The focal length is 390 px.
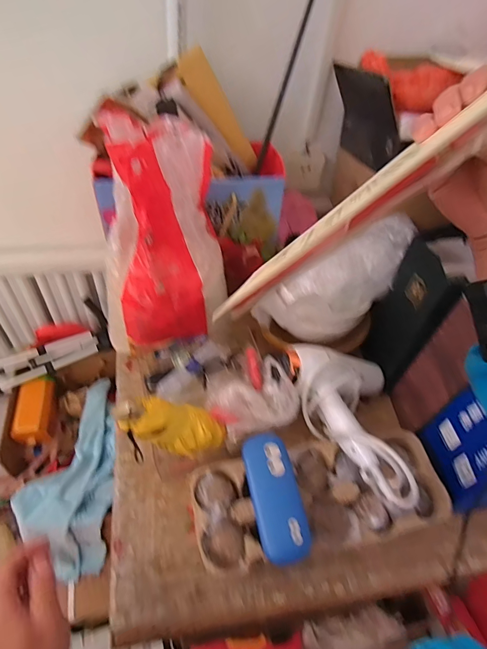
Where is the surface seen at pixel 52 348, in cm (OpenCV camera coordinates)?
(-52.3, 6.6, 106.6)

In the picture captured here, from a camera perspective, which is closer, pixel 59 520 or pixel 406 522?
pixel 406 522

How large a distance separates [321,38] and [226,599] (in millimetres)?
934

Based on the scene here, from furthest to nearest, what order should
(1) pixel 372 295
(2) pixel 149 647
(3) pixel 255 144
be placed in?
(2) pixel 149 647 → (3) pixel 255 144 → (1) pixel 372 295

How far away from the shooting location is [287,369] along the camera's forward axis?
608 millimetres

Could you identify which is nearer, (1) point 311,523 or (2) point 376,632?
(1) point 311,523

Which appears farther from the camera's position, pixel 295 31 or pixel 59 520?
pixel 59 520

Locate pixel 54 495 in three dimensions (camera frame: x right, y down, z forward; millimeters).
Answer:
(-418, 378, 860)

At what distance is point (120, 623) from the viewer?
495 mm

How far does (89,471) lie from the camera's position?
89.8 centimetres

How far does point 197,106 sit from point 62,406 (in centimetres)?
84.1

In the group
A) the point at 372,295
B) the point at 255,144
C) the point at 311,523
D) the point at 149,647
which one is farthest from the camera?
the point at 149,647

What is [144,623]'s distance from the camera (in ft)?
1.612

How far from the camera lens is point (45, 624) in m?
0.369

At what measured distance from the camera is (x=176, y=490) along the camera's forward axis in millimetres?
594

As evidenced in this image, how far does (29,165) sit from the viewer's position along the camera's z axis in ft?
2.827

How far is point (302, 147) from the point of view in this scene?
0.878 metres

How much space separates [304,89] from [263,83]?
107 millimetres

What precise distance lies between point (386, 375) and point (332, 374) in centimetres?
14.1

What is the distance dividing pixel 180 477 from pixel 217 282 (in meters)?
0.319

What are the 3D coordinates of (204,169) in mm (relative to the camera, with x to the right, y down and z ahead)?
(-55, -216, 544)

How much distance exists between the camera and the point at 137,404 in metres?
0.516

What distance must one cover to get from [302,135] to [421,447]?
2.221ft
